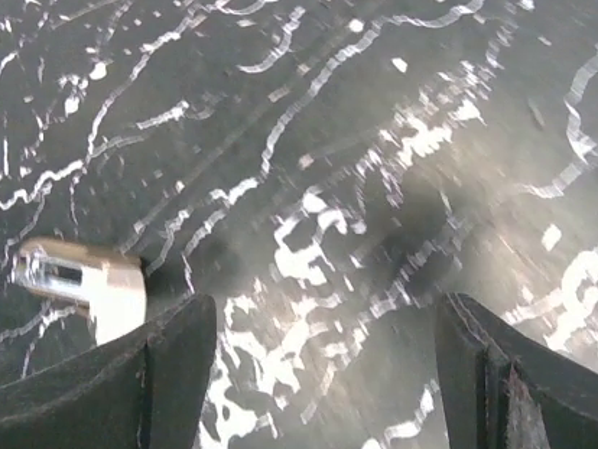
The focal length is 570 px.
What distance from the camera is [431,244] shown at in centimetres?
25.4

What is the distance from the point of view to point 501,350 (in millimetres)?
97

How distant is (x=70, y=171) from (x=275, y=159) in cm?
10.5

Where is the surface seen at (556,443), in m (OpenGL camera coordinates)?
(0.033, -0.028, -0.069)

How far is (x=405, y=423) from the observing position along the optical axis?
10.23 inches

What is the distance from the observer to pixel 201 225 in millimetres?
280

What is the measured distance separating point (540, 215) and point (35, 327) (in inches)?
10.05

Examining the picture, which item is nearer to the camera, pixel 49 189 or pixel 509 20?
pixel 509 20

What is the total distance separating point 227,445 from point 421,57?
0.207m

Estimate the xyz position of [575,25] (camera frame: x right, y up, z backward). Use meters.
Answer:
(0.120, 0.086, -0.236)

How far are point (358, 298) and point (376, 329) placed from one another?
1.7cm

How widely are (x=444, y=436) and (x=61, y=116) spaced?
242 mm

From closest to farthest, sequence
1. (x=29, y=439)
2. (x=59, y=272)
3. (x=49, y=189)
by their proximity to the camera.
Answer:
(x=29, y=439)
(x=59, y=272)
(x=49, y=189)

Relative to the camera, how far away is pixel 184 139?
280mm

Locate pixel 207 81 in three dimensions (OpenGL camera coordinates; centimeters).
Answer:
(-4.3, 6.8, -27.6)

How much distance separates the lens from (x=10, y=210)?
0.304m

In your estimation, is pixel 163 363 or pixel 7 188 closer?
pixel 163 363

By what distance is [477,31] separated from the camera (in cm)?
24.6

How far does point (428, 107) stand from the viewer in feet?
0.828

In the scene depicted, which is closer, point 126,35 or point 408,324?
point 408,324

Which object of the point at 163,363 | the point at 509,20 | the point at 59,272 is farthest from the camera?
the point at 59,272

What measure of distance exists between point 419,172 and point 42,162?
0.188 m

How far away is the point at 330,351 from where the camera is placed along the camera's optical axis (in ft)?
0.876
